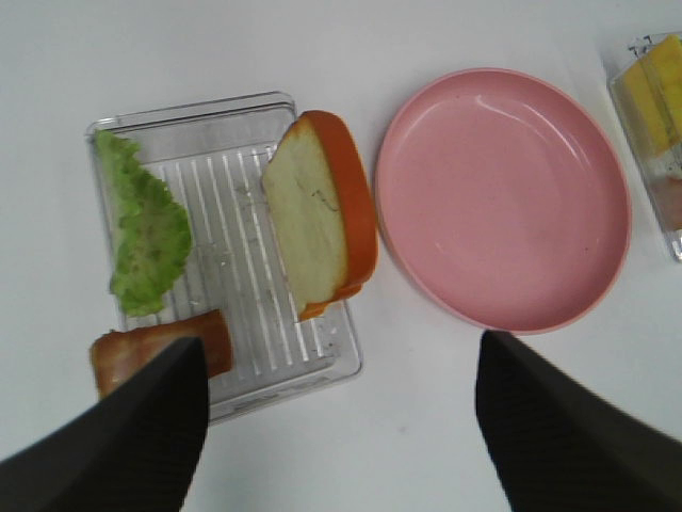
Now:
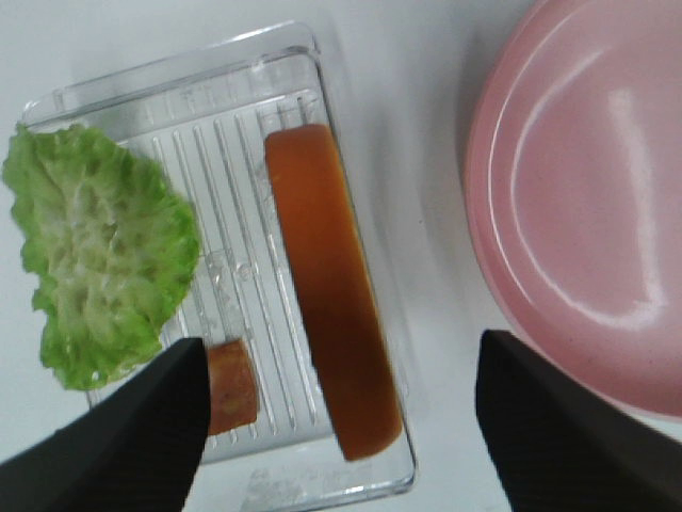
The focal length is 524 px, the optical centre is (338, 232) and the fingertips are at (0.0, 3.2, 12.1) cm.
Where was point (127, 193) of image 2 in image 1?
[142, 197]
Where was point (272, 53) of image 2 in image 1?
[266, 106]
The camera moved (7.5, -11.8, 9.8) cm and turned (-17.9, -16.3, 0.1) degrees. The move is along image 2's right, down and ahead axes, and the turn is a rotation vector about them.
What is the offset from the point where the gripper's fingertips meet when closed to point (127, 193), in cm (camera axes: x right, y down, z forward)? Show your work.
Match in image 1: (142, 197)
Lens distortion: small
Without the rotation = (142, 197) rotated by (17.9, 16.3, -0.1) degrees = (293, 30)
Parallax in x = 293 - 127 = 166 px
Pixels from centre = 293 - 338 = -45 px
Depth = (focal length × move right - pixels from centre × move ahead) / parallax = (524 × 7.5 - (-45) × 9.8) / 166 = (3930 - (-441)) / 166 = 4371 / 166 = 26.3 cm
Right of the camera = (x - centre x) × depth / focal length = (127 - 338) × 26.3 / 524 = -10.6 cm
Down from the camera = (y - centre y) × depth / focal length = (193 - 232) × 26.3 / 524 = -2.0 cm
From the fingertips = (right, down, depth) - fingertips = (-10.6, -2.0, 26.3) - (0.0, 3.2, 12.1) = (-10.6, -5.2, 14.2) cm
Between the fingers? no
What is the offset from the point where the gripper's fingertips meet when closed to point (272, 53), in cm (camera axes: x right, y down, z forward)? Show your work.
Match in image 1: (266, 106)
Lens distortion: small
Without the rotation = (266, 106) rotated by (17.9, 16.3, -0.1) degrees = (417, -89)
Parallax in x = 417 - 272 = 145 px
Pixels from centre = 417 - 338 = 79 px
Depth = (focal length × move right - pixels from centre × move ahead) / parallax = (524 × 7.5 - 79 × 9.8) / 145 = (3930 - 774.2) / 145 = 3155.8 / 145 = 21.8 cm
Right of the camera = (x - centre x) × depth / focal length = (272 - 338) × 21.8 / 524 = -2.7 cm
Down from the camera = (y - centre y) × depth / focal length = (53 - 232) × 21.8 / 524 = -7.4 cm
From the fingertips = (right, down, depth) - fingertips = (-2.7, -7.4, 21.8) - (0.0, 3.2, 12.1) = (-2.7, -10.6, 9.7) cm
Between the fingers? no
